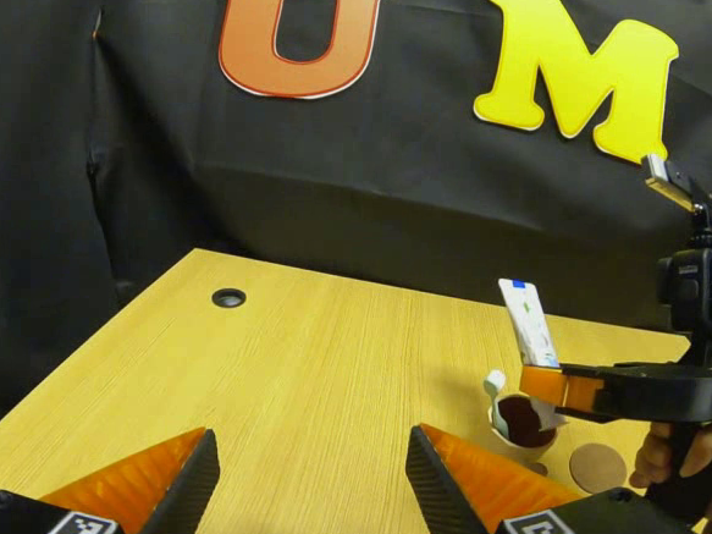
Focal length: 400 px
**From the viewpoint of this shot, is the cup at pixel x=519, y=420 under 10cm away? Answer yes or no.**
no

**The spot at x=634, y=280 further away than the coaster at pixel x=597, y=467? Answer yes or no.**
yes

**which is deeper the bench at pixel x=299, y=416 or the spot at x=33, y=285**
the spot at x=33, y=285

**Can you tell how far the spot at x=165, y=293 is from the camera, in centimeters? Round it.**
55cm

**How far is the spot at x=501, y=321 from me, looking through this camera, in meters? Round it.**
0.65m

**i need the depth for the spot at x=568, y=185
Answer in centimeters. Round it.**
55cm

